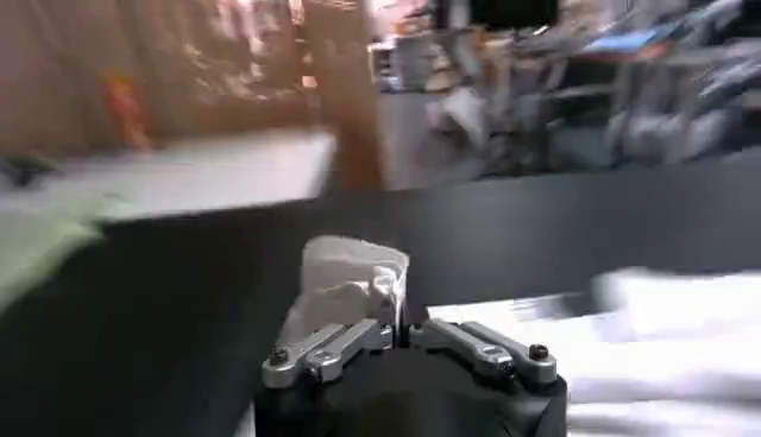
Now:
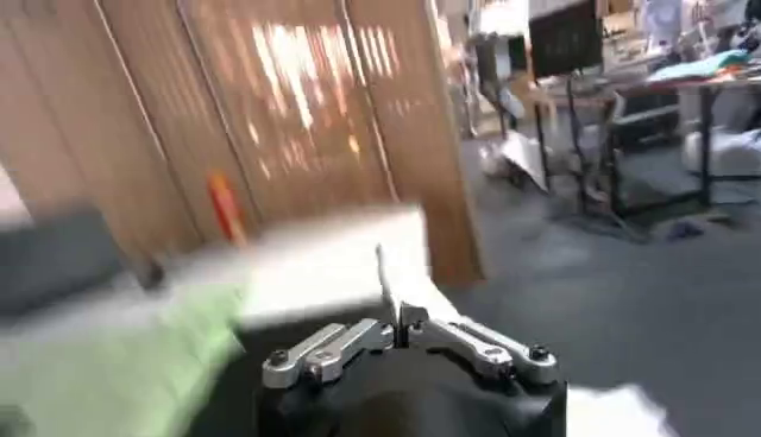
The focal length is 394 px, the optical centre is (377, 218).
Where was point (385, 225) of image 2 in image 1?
[297, 147]
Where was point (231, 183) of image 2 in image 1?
[138, 88]
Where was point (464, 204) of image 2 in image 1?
[377, 137]
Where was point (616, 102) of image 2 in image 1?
[553, 69]
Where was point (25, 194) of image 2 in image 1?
out of view
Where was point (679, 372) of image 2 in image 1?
[491, 273]
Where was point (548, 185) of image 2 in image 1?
[486, 146]
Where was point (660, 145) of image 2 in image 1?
[593, 123]
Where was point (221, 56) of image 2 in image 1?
out of view
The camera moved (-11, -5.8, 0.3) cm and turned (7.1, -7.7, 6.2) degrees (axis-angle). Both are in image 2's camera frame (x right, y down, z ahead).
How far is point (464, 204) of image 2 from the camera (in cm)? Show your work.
In image 1: (377, 137)
Lens distortion: small
Without the rotation = (377, 137) rotated by (-7.1, 7.7, -6.2) degrees = (424, 184)
Shift in x = 424 - 464 = -40 px
Pixels from centre = 424 - 377 = 47 px
Depth = (focal length × move right - pixels from centre × move ahead) / shift = (394 × (-11) - 47 × 0.3) / (-40) = (-4334 - 14.1) / (-40) = -4348.1 / (-40) = 108.7 cm
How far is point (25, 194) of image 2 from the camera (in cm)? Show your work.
In image 1: out of view, so can't triangulate
Depth ≈ 117.4 cm
